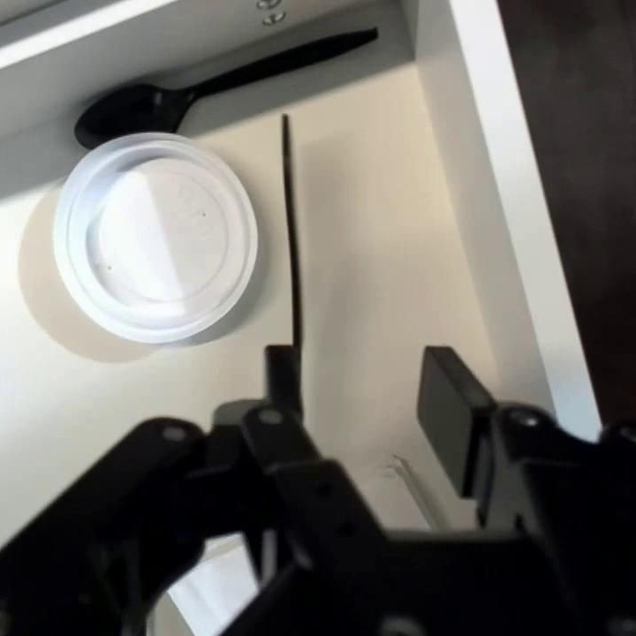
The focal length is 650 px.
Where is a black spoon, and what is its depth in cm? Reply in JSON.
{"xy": [137, 110], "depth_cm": 28.4}
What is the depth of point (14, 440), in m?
0.33
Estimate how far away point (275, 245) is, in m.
0.30
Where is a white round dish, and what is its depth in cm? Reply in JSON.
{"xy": [155, 238], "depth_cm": 29.8}
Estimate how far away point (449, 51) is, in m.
0.21
